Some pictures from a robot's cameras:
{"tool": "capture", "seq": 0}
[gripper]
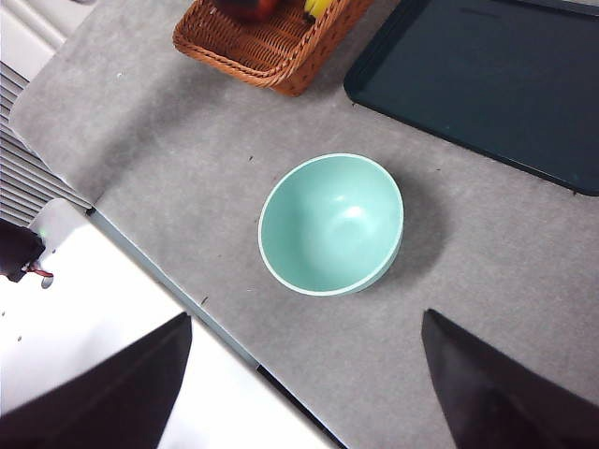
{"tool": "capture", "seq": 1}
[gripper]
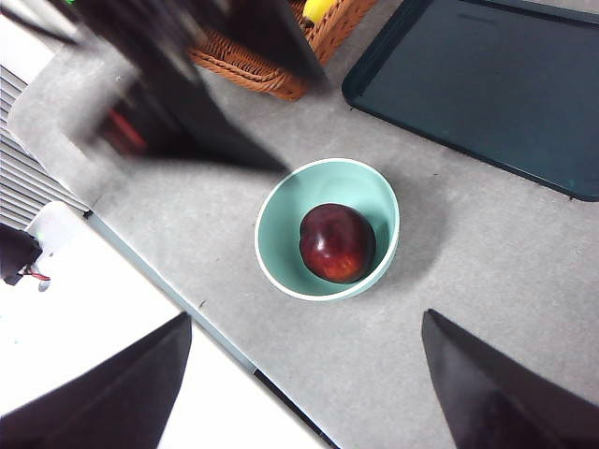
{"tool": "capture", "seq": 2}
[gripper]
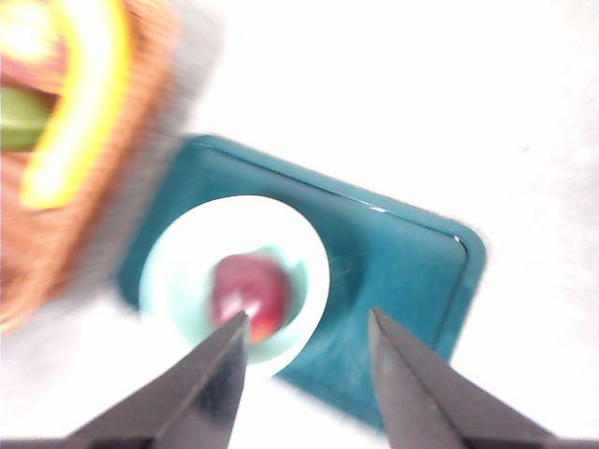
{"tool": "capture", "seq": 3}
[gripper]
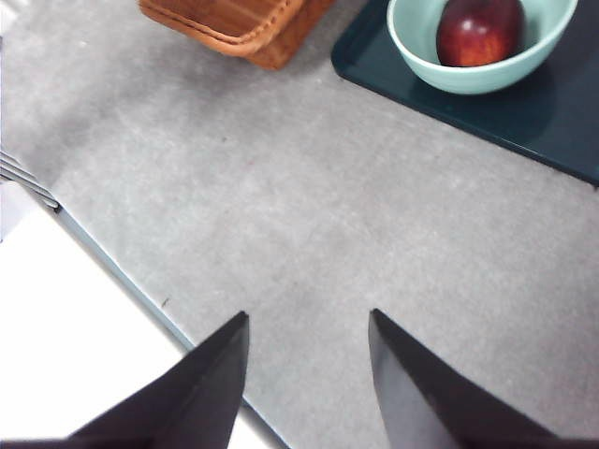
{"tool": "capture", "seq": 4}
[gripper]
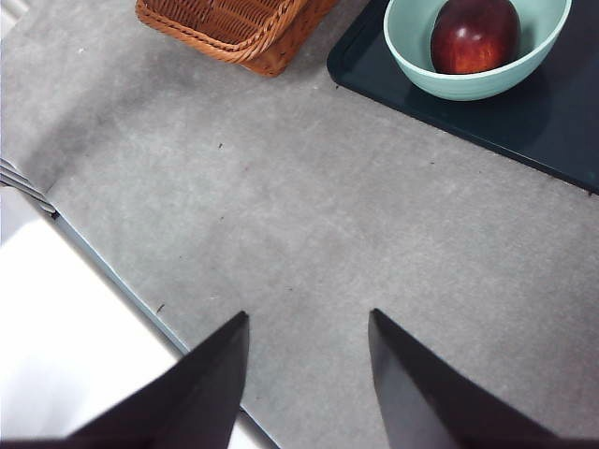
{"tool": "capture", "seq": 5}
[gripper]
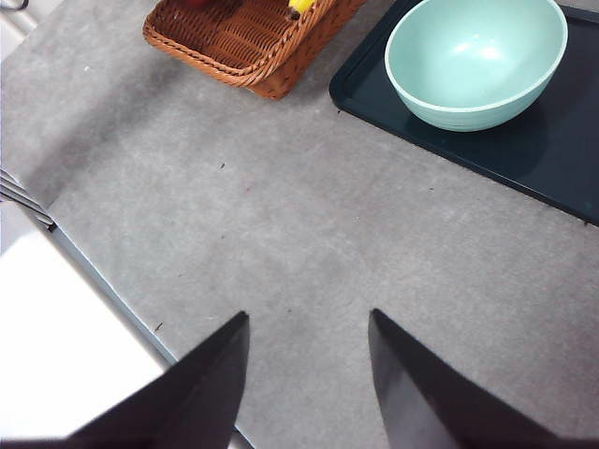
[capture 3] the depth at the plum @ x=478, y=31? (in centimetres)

28cm

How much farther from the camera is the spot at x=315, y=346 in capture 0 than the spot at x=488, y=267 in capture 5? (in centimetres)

6cm

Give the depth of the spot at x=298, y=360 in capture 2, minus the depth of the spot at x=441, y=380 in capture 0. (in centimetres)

20cm

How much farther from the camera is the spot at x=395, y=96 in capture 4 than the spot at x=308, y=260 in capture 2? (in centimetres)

6cm

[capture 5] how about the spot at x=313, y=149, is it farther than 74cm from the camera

no

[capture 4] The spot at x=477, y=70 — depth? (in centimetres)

29cm

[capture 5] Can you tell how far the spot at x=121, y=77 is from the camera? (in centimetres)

52cm

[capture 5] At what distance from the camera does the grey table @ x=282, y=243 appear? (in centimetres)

35cm

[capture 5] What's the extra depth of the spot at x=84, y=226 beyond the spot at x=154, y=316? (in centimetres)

8cm

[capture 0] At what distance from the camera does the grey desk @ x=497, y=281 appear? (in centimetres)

32cm

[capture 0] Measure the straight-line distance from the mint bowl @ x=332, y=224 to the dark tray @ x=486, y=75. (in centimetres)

19cm

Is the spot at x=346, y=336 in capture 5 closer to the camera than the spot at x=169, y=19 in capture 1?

no

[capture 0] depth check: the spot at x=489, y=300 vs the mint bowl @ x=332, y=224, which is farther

the mint bowl @ x=332, y=224

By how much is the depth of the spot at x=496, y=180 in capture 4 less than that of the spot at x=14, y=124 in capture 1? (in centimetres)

37cm

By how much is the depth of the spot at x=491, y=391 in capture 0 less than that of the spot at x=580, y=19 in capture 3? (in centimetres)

23cm

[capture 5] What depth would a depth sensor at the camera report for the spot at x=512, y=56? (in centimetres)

33cm

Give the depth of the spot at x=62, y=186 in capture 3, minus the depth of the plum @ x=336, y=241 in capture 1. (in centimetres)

14cm

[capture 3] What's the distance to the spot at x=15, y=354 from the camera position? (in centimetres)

39cm

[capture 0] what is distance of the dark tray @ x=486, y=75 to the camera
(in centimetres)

38cm

